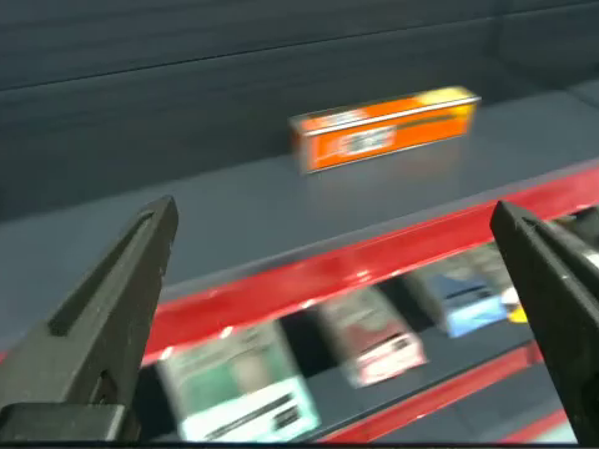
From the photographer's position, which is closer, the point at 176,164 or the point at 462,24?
the point at 176,164

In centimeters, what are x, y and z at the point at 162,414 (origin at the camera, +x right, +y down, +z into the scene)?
(-22.0, 30.8, 66.2)

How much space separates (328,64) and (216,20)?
161mm

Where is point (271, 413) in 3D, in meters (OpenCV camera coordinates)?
(-0.041, 0.277, 0.598)

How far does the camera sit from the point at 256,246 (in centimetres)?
34.2

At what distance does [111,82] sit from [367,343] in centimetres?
54.0

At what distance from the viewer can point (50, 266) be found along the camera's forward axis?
1.108ft

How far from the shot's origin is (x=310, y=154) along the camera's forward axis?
406 mm

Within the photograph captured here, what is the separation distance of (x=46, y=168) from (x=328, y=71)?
37.5 cm

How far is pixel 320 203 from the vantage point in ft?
1.255

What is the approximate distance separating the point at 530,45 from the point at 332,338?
23.41 inches

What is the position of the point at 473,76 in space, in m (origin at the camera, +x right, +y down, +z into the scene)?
(0.246, -0.209, 0.579)

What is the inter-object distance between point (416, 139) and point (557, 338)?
35.8cm

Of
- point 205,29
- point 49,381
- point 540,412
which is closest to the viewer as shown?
point 49,381

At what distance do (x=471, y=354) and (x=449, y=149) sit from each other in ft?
1.451

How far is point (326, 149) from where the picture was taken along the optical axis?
407mm

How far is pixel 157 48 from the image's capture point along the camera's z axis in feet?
1.620

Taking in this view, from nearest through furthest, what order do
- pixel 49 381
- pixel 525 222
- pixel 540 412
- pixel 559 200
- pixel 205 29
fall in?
pixel 49 381
pixel 525 222
pixel 559 200
pixel 205 29
pixel 540 412

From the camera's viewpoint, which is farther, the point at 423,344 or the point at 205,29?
the point at 423,344

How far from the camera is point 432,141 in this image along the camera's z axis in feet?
1.456

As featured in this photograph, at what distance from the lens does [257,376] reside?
0.611m

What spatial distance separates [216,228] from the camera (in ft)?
1.191

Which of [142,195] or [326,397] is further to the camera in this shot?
[326,397]
